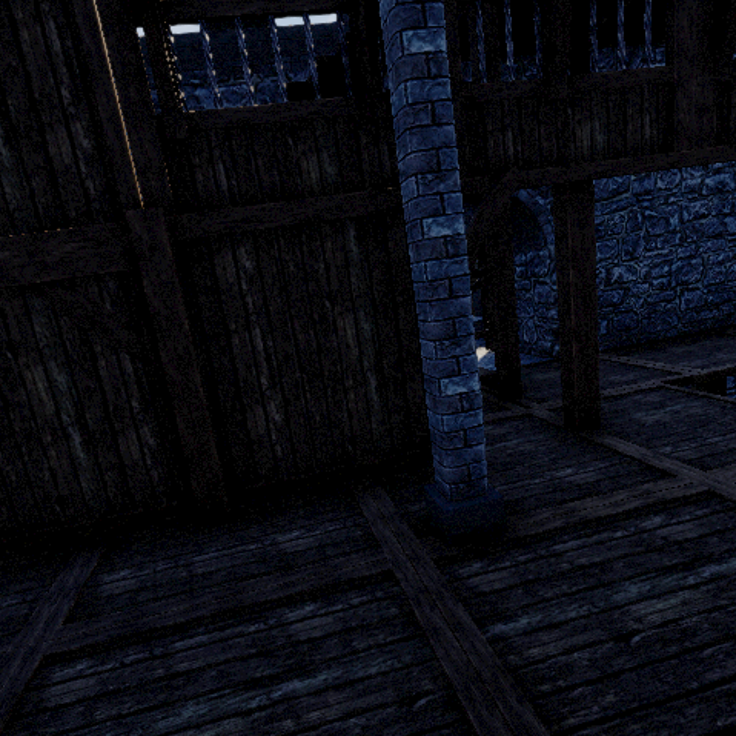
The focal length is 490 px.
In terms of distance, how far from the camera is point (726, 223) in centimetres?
1130

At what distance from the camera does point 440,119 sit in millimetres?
3668

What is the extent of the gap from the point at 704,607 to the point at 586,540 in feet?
3.18

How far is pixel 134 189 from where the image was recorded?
4686 mm

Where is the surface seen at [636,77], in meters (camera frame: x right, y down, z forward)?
(2.91, -3.14, 5.72)

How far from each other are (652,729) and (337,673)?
168 centimetres

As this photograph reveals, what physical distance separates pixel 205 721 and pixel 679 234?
12.4 metres

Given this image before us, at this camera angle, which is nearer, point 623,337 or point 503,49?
point 503,49

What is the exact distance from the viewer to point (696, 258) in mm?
11267

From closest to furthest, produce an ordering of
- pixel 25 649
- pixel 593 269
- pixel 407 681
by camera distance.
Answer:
pixel 407 681 → pixel 25 649 → pixel 593 269

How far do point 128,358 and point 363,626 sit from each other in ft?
11.3

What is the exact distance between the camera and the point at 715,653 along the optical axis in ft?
9.01

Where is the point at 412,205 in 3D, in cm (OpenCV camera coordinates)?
(33, -121, 380)

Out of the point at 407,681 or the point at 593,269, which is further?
the point at 593,269

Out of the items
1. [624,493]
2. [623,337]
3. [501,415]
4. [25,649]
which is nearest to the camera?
[25,649]

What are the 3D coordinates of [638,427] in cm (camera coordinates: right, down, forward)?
(339, 78, 630)

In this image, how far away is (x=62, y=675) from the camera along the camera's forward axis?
3.17m

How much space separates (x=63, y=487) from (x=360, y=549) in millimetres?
3175

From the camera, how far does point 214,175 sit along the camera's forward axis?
4.89 metres

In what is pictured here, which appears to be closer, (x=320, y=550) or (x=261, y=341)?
(x=320, y=550)

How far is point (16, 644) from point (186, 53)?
10.1m

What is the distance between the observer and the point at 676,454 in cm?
539

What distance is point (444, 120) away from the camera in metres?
3.68
